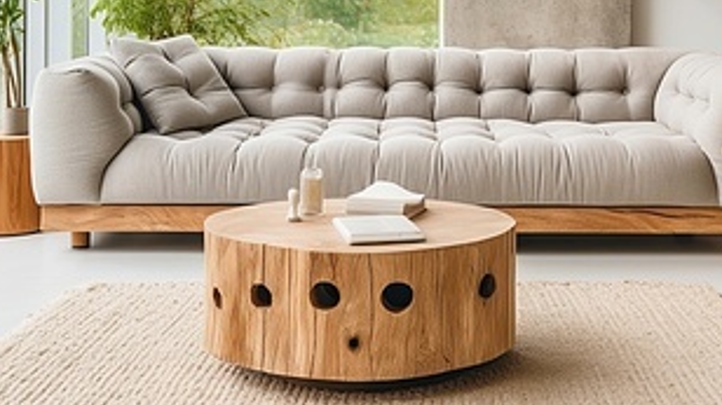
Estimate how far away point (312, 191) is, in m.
3.11
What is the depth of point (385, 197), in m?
3.09
